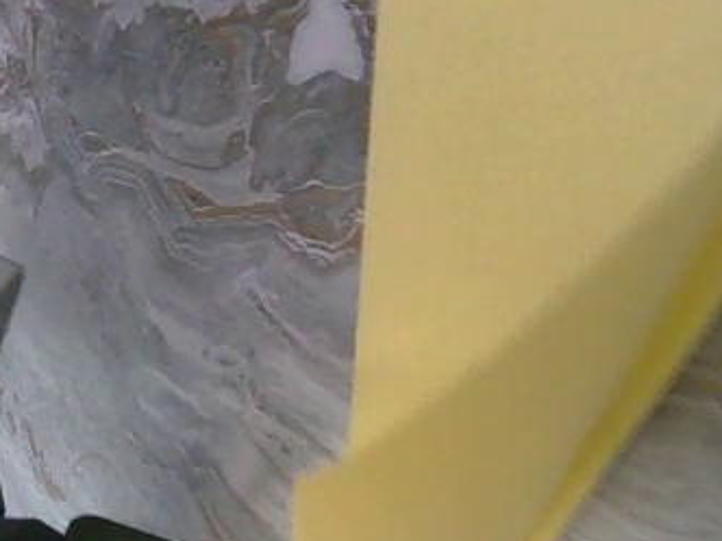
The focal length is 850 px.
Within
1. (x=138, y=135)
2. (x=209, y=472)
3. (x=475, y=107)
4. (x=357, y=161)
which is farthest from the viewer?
(x=138, y=135)

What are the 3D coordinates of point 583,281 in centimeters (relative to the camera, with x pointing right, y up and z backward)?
(3.0, -0.2, -11.8)

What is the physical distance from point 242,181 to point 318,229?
0.027 metres

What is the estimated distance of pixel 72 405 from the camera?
246 mm

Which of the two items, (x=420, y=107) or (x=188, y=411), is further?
(x=188, y=411)

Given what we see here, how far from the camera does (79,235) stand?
0.798 ft

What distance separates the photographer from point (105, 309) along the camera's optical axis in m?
0.232

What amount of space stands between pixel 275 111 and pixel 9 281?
0.077m

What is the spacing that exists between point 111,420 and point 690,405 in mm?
162

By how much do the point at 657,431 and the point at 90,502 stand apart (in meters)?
0.177

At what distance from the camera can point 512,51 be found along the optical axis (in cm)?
12.7

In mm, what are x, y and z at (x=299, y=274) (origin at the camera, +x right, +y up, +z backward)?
(-13, -1, -175)

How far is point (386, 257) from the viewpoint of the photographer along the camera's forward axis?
14.8 centimetres

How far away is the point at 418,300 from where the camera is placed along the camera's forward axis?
142mm

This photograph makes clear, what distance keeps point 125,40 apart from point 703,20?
0.158 metres

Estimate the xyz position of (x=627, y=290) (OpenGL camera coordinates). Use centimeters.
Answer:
(3.5, -0.3, -11.3)

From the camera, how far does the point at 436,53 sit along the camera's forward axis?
137mm

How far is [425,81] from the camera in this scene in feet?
0.455

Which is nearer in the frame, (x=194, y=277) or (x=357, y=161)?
(x=357, y=161)

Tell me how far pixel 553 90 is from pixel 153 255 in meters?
0.123

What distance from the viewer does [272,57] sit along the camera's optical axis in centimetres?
18.2

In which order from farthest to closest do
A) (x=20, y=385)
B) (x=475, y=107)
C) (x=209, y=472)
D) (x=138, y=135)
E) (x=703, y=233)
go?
1. (x=20, y=385)
2. (x=138, y=135)
3. (x=209, y=472)
4. (x=475, y=107)
5. (x=703, y=233)

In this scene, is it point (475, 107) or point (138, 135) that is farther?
point (138, 135)
